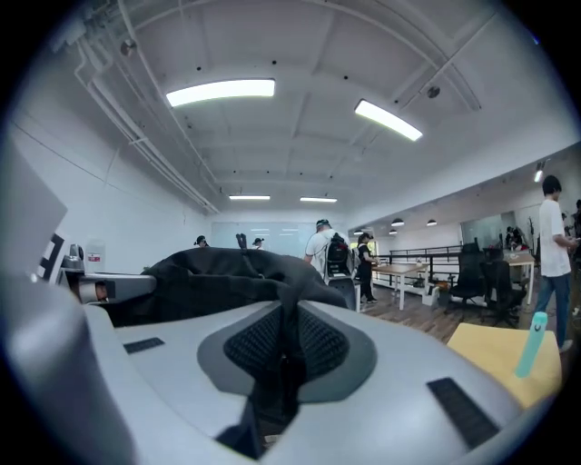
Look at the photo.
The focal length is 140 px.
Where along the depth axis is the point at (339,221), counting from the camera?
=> 587.3 cm.
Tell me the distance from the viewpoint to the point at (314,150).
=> 331.4 cm.
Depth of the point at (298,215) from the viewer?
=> 550.6 cm.
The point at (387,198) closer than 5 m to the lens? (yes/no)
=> Yes.
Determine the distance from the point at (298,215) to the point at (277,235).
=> 118.3 cm.
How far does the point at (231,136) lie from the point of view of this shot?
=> 264.8 cm.
